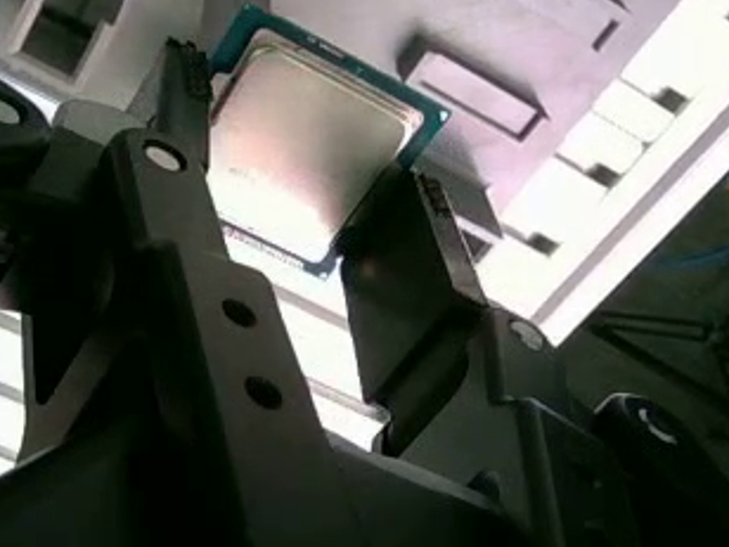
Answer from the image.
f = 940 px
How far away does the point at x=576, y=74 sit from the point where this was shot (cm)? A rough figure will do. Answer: 37 cm.
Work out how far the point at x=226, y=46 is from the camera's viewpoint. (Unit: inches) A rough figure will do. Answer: 5 in.
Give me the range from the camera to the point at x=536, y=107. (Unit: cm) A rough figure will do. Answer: 37 cm.
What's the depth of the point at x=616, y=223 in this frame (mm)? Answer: 424 mm.
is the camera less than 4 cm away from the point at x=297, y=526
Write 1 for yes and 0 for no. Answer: 0
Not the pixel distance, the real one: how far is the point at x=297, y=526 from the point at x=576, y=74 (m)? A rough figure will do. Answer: 0.33 m.
